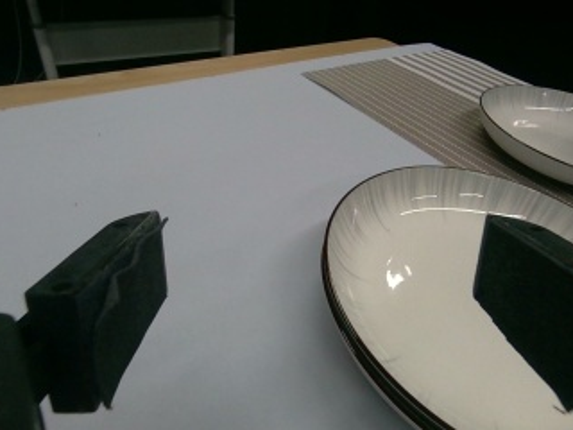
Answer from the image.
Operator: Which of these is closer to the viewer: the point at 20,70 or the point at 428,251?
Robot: point at 428,251
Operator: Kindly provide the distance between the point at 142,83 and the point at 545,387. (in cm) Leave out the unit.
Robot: 44.1
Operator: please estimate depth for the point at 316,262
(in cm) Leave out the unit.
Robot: 23.9
